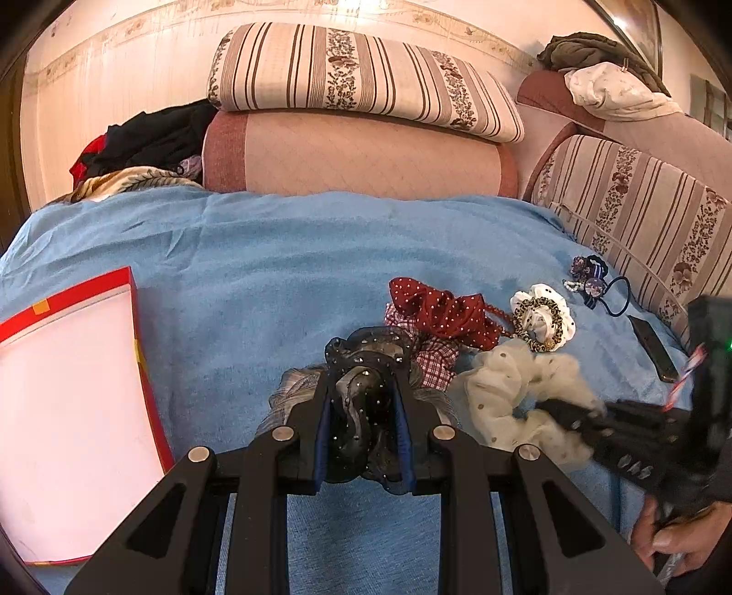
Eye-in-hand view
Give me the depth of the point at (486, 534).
4.0 centimeters

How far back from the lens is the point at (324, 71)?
39.4 centimeters

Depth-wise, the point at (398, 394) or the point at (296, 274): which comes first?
The point at (398, 394)

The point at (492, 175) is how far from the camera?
62.2 centimeters

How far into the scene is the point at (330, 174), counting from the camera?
52.6 centimeters

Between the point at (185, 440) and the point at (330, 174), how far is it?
52.6 centimeters

